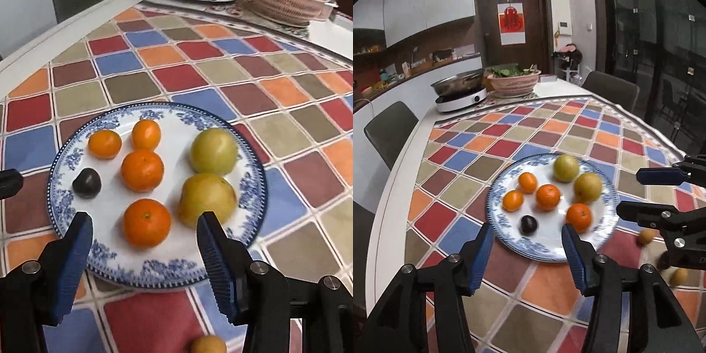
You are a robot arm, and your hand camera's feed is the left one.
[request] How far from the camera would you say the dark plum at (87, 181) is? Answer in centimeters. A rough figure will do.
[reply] 23
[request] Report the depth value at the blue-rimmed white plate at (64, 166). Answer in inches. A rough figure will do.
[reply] 10
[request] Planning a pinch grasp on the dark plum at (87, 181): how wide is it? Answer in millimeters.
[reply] 26
